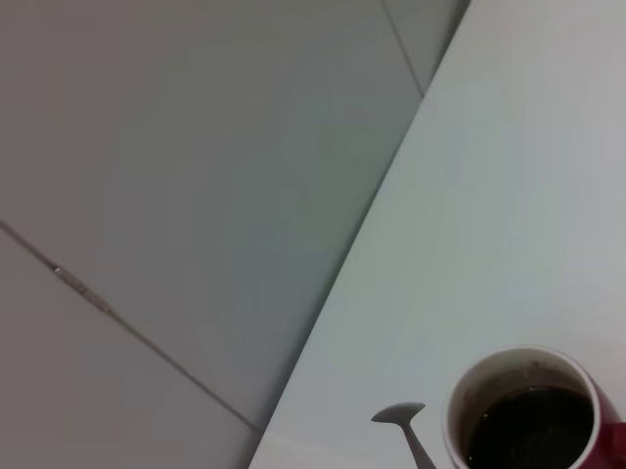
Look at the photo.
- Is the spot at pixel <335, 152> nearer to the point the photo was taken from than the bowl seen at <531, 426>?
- no
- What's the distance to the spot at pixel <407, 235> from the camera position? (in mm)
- 551 millimetres
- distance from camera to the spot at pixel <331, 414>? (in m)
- 0.467 metres
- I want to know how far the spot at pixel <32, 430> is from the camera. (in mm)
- 329 millimetres
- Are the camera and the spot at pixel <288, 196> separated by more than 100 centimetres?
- no
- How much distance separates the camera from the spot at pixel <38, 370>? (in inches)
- 13.0 inches
